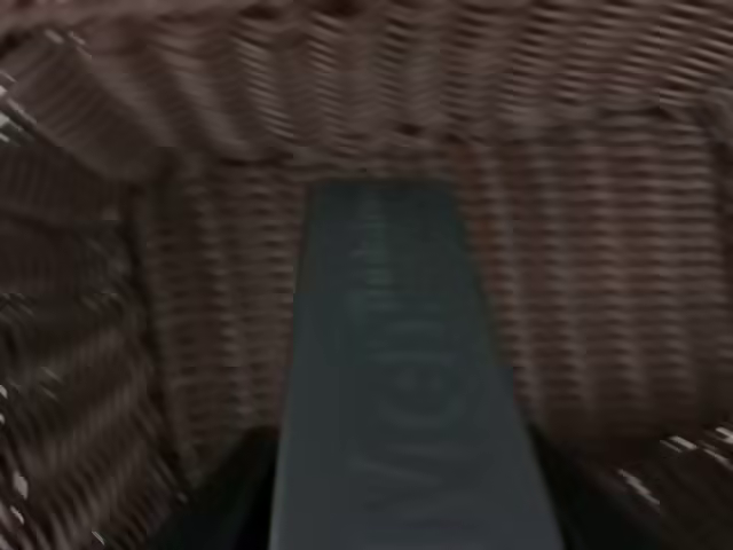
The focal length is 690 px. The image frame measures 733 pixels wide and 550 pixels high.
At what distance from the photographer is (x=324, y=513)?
0.082 metres

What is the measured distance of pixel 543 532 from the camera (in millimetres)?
84

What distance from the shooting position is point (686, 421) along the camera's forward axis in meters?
0.260

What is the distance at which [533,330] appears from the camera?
0.836ft
